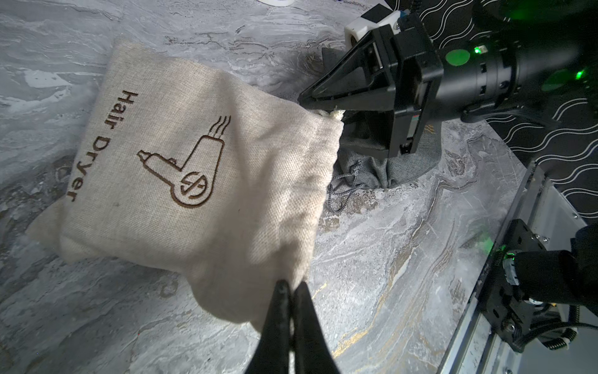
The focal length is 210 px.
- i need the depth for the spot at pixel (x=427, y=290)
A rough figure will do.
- 27 cm
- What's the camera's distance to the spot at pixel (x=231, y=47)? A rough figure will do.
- 30 cm
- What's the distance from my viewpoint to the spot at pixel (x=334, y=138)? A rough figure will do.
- 16 cm
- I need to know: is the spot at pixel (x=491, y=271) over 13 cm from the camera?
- yes
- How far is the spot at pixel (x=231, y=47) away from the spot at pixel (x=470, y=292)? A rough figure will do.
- 47 cm
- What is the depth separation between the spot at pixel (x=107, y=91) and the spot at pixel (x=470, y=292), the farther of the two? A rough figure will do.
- 8 cm
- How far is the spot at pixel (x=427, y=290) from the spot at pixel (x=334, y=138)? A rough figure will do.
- 25 cm
